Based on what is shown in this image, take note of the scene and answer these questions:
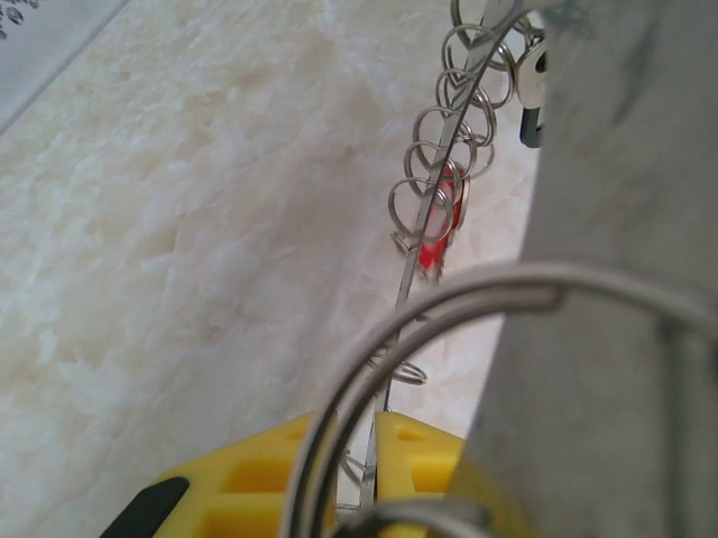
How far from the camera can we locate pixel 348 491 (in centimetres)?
6.6

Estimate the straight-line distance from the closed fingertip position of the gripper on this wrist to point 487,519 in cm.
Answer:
4.1

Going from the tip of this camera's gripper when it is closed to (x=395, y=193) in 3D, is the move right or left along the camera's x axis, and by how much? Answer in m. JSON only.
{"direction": "right", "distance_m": 0.028}

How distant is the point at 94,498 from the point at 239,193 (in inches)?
8.20

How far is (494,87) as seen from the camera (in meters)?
0.31

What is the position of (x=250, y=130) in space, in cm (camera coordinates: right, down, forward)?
(-7.9, -11.1, 34.5)

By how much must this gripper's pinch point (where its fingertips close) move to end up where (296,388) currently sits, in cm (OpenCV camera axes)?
(-3.1, 3.0, 15.3)

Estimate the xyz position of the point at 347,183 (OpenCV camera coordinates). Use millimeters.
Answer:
(-3, -61, 301)

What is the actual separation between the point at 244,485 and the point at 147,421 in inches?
8.92

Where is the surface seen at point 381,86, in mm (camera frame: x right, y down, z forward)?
(23, -141, 334)

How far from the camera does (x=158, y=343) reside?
279 millimetres

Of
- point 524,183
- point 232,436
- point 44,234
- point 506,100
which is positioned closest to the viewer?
point 232,436

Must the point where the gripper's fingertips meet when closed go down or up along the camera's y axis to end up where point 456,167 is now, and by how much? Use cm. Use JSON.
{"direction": "up", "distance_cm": 10.1}

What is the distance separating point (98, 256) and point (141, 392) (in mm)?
119

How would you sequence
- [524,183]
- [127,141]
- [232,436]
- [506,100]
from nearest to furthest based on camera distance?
[232,436]
[524,183]
[506,100]
[127,141]

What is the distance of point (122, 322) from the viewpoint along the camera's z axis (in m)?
0.29

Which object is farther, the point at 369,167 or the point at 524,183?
the point at 369,167

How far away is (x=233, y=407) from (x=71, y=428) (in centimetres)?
10.8

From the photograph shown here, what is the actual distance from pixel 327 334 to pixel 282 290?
1.68 inches

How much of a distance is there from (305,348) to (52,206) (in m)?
0.26

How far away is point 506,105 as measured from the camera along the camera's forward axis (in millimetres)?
300

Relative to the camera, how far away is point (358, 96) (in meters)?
0.34

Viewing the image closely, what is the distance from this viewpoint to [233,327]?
0.27 m

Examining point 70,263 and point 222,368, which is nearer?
point 222,368

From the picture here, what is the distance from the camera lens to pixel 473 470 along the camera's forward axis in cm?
6.6

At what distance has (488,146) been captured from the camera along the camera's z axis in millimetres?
287

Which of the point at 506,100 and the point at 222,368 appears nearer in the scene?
the point at 222,368
